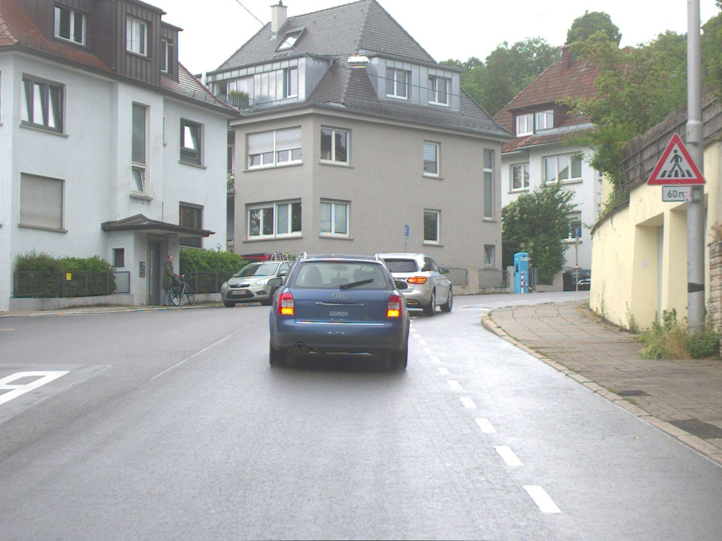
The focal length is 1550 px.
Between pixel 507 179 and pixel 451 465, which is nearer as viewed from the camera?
pixel 451 465

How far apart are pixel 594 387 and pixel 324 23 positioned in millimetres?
57145

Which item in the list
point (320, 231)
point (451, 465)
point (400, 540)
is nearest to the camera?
point (400, 540)

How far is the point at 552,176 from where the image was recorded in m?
79.5

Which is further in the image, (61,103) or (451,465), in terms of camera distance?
(61,103)

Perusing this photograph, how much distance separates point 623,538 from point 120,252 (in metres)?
43.4

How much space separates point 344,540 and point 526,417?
20.7 feet

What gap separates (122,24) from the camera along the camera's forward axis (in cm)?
5125

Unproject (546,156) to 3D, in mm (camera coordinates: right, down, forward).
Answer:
(9584, -5869, 79795)

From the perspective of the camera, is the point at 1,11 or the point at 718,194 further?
the point at 1,11

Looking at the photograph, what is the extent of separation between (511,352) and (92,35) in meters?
32.3

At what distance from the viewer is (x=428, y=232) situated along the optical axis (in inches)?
2662

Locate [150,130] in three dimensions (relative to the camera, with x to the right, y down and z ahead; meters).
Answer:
(-7.15, -4.74, 52.67)

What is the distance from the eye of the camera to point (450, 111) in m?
68.9

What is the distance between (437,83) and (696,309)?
44.6 m

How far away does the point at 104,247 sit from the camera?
49706mm

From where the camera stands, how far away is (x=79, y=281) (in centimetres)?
4680

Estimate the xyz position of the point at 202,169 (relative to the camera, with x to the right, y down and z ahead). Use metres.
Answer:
(-5.71, -3.62, 55.72)

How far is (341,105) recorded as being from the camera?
63478 millimetres

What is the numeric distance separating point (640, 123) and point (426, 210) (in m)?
36.4

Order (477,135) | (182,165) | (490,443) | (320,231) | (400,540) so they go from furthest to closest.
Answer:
1. (477,135)
2. (320,231)
3. (182,165)
4. (490,443)
5. (400,540)

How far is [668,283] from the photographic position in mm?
28138

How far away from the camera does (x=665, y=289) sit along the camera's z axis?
2813 centimetres
